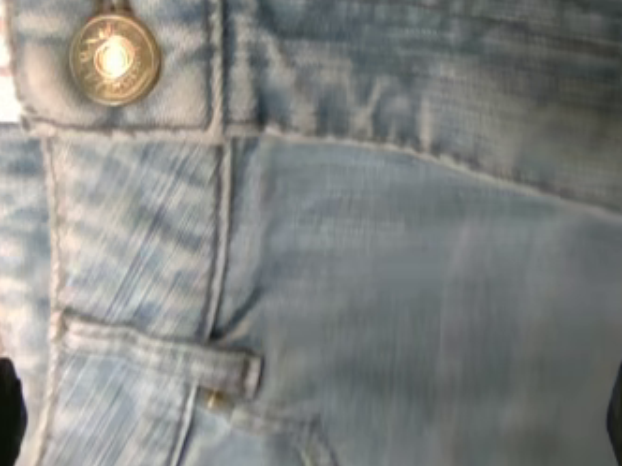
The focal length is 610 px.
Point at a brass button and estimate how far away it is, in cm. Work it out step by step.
Position in the image: (115, 45)
Edge pixels: (70, 58), (160, 58)
Apparent span = 160 - 70 = 90 px
True span ≈ 2.0 cm
Depth = focal length · true span / apparent span = 610 · 2.0 / 90 = 13.6 cm
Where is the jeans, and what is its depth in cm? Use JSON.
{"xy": [510, 156], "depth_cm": 13.7}
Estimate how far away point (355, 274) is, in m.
0.153
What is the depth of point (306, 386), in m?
0.171
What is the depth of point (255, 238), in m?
0.149
